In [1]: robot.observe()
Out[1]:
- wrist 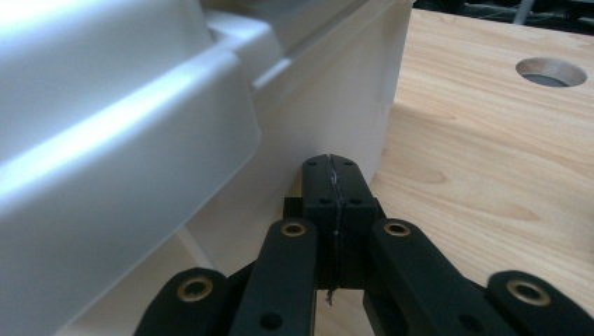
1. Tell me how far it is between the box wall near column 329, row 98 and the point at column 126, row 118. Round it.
7cm.
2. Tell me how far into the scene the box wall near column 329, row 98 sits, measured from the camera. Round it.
10cm.
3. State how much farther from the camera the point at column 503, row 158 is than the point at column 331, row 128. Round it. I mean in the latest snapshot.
9cm.
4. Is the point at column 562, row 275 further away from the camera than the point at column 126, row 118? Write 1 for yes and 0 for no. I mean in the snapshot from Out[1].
1
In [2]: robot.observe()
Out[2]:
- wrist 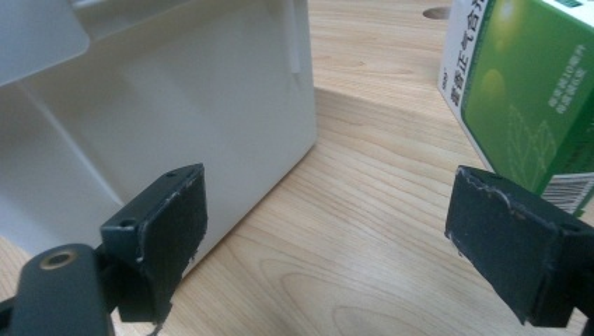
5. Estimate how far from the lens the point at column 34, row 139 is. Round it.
8cm.
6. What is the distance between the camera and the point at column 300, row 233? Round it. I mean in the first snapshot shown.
7cm.
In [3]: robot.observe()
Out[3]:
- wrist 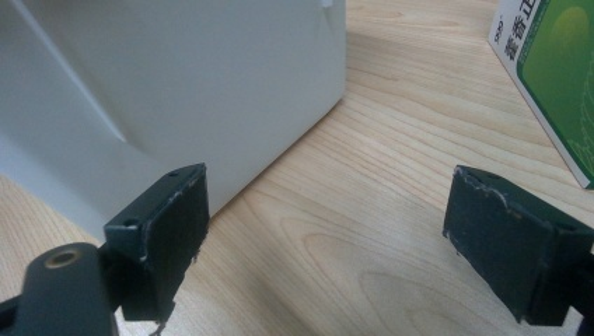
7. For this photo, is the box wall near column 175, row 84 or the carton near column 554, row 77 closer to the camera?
The box wall.
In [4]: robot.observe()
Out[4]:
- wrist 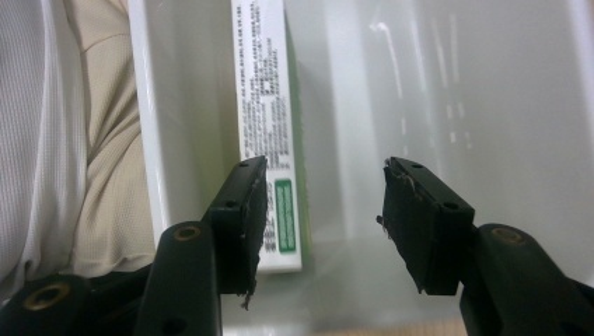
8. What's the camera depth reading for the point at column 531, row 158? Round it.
24cm.
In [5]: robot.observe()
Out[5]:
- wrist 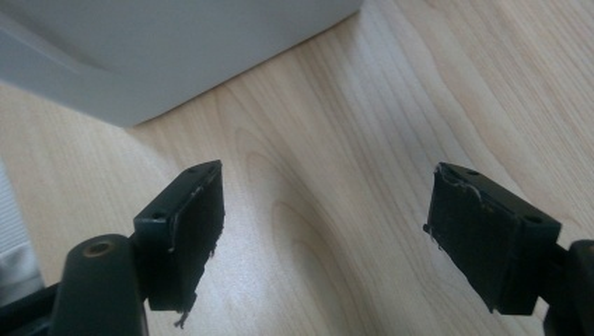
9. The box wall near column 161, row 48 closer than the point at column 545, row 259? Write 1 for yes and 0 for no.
0
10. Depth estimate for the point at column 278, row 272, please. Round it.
15cm.
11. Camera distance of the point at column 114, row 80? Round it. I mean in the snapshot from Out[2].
9cm.
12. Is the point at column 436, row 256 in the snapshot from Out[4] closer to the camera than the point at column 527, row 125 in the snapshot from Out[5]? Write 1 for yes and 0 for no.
1
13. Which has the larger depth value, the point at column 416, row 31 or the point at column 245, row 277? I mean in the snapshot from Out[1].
The point at column 416, row 31.
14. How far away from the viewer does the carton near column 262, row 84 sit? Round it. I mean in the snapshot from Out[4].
15cm.
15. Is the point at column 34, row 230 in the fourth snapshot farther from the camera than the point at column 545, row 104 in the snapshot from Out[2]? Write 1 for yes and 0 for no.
1
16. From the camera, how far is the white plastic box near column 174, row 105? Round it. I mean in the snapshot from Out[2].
11cm.
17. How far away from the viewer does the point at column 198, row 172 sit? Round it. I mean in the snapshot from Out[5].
9cm.
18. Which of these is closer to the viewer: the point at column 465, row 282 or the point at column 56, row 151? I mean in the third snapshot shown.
The point at column 56, row 151.
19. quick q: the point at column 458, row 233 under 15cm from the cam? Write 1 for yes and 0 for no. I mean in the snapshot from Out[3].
1
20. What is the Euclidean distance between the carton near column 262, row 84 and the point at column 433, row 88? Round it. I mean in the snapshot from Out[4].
16cm.
